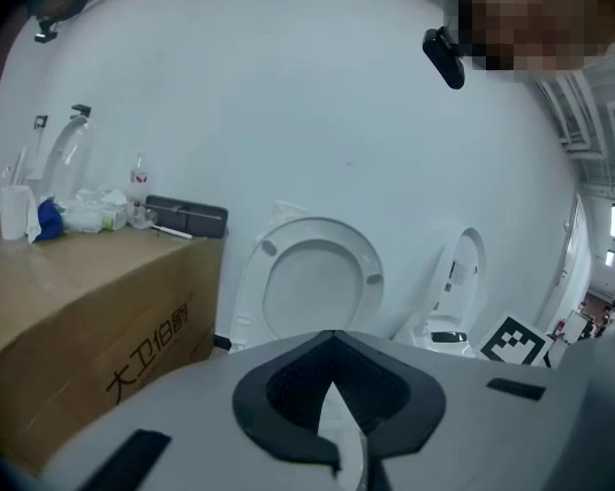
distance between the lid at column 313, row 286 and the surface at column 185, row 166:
70.7 cm.
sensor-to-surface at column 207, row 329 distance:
69.8 cm.
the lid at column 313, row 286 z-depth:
42.8 cm.
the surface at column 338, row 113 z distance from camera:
58.9 cm.
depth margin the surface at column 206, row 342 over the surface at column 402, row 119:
12.1 cm.
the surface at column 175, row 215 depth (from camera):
49.0 cm.
